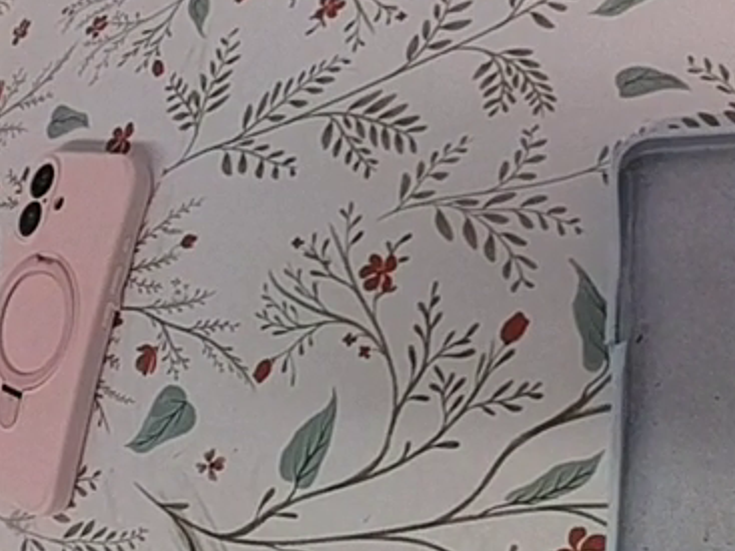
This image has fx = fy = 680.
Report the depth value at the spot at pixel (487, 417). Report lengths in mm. About 192 mm.
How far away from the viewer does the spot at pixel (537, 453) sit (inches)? About 7.2 in.
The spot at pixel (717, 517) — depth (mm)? About 159 mm.
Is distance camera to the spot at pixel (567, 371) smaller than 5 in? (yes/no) No.
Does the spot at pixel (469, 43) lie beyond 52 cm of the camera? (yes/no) No.
